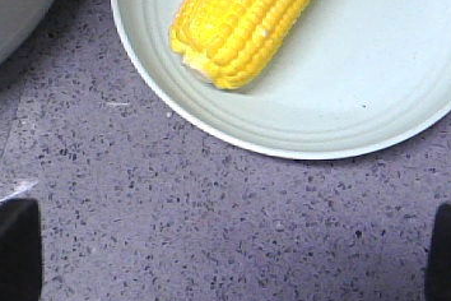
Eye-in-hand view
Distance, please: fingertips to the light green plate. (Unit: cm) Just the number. 22.7
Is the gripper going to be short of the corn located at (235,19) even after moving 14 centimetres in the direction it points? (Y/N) Y
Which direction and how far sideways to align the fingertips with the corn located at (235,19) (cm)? 0.2 to the left
